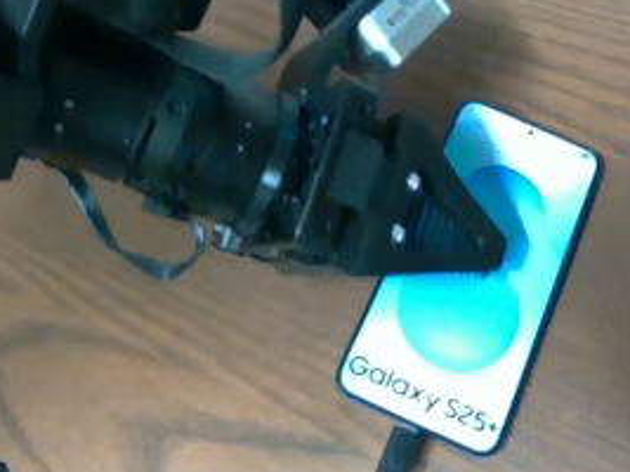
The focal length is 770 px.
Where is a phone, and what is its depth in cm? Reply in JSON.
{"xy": [440, 357], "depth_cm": 34.3}
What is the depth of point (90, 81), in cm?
25.2
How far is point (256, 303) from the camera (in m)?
0.383
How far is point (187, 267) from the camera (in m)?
0.394
